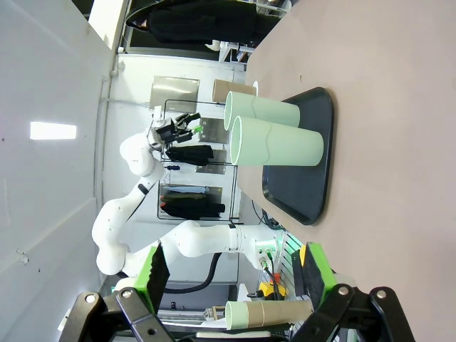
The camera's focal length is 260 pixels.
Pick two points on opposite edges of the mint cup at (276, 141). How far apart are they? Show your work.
Real size: about 7.2 cm
Endpoints: (276, 164), (277, 123)
Size in the image = sqrt((277 - 276)^2 + (164 - 123)^2) = 41 px
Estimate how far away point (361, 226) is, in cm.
33.0
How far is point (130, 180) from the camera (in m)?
4.143
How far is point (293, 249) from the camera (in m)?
0.848
